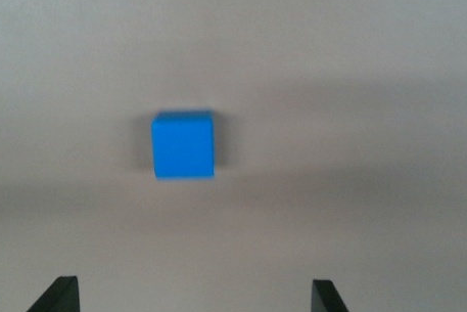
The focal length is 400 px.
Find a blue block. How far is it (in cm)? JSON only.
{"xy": [183, 133], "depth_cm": 32.2}
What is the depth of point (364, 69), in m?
0.361
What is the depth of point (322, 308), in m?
0.128
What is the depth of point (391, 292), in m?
0.427
